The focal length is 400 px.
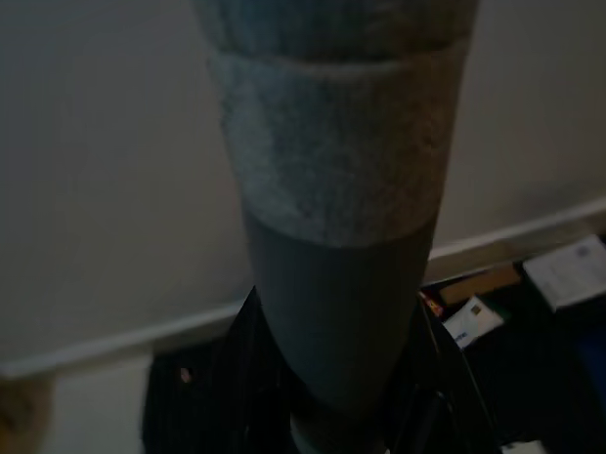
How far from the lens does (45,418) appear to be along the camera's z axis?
2.896 ft

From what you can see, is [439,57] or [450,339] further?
[450,339]

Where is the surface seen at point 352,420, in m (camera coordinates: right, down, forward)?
(0.009, 0.035, 0.071)

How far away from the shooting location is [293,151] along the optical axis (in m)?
0.052

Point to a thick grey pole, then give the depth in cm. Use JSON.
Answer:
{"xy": [335, 218], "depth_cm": 5.4}

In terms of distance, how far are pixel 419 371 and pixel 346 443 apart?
0.023 meters

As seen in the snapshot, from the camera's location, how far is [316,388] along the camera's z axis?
0.217 ft

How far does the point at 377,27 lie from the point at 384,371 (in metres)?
0.052

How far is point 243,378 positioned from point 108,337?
880mm

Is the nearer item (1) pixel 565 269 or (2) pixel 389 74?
(2) pixel 389 74

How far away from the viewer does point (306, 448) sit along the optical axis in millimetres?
81

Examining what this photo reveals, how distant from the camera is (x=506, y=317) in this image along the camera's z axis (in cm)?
66.9

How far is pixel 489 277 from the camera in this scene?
0.725m

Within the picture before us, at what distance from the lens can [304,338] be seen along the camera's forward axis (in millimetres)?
61

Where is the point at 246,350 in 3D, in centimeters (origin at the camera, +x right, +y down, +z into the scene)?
(-0.9, 2.0, 6.5)

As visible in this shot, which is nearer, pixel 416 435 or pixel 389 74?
pixel 389 74

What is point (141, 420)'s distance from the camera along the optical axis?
80.9cm
